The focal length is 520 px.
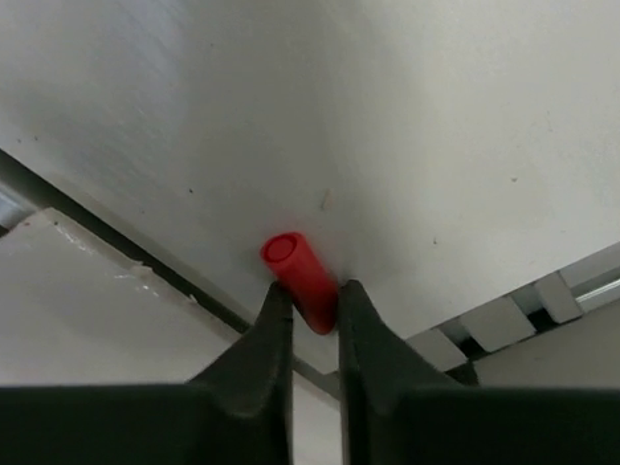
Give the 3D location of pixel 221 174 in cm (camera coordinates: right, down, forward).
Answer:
(-1.9, -1.2, 11.1)

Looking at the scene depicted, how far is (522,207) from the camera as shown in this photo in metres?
0.12

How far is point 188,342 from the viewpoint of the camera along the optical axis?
5.69 inches

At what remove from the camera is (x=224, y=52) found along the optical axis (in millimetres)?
93

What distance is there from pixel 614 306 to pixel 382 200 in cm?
10.9

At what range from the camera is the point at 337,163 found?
0.11m

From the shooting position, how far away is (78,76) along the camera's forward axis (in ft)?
0.31

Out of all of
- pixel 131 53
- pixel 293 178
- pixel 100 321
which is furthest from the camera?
pixel 100 321

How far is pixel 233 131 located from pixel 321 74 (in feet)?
0.07

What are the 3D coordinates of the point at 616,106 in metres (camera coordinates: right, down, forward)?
(0.064, -0.026, 0.104)

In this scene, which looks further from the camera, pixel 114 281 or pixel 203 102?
pixel 114 281

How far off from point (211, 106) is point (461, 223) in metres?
0.07

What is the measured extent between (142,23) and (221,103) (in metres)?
0.02

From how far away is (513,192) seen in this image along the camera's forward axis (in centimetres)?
11.9

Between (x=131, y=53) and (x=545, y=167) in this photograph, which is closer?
(x=131, y=53)

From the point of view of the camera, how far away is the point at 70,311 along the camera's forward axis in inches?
5.31

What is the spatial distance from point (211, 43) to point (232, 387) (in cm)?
5.8

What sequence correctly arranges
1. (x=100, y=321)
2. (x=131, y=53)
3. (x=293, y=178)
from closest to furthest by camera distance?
(x=131, y=53)
(x=293, y=178)
(x=100, y=321)

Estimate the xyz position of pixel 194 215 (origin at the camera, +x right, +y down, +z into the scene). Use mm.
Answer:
(-26, -4, 119)

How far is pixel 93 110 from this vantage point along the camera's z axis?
0.10 meters

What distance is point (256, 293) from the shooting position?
14.0 cm

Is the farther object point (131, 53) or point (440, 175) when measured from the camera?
point (440, 175)

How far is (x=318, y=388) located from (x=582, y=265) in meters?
0.09
